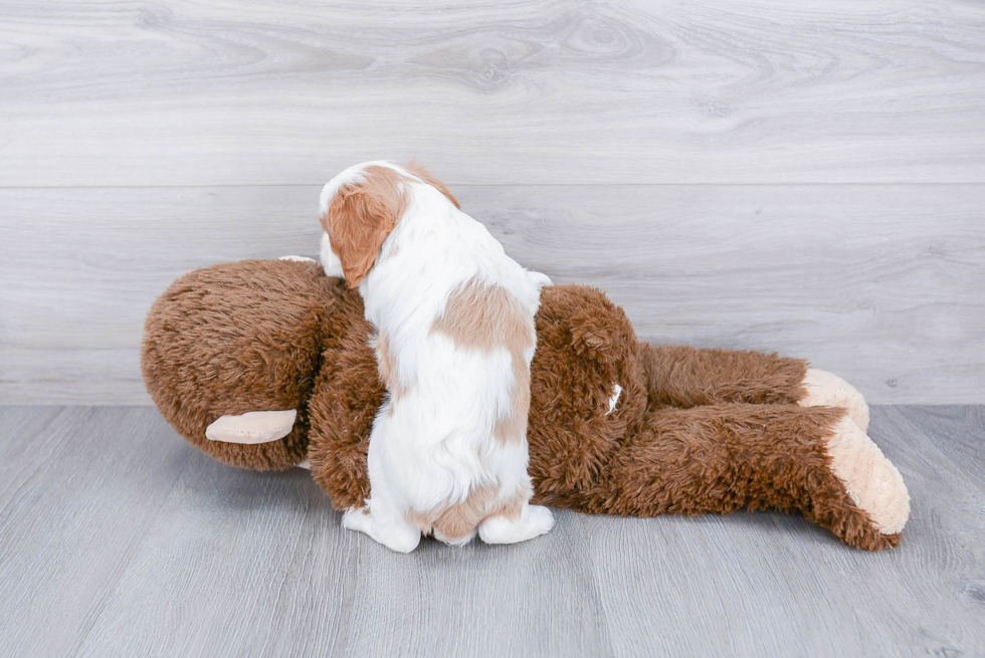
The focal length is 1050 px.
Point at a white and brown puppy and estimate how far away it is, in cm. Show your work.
Location: (438, 360)
Edge pixels: (399, 167), (471, 537)
Apparent size = √((471 − 399)² + (537 − 167)²) = 377 px
True size ≈ 27.6 cm
Distance = focal length × true size / apparent size = 1050 × 27.6 / 377 = 76.9 cm
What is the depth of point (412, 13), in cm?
90.0
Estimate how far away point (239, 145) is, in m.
0.938
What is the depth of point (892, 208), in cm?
96.2
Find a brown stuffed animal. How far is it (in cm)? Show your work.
Location: (582, 404)
Edge pixels: (148, 344), (896, 470)
Apparent size = √((896 − 148)² + (470 − 344)²) = 759 px
True size ≈ 59.7 cm
Distance = focal length × true size / apparent size = 1050 × 59.7 / 759 = 82.6 cm
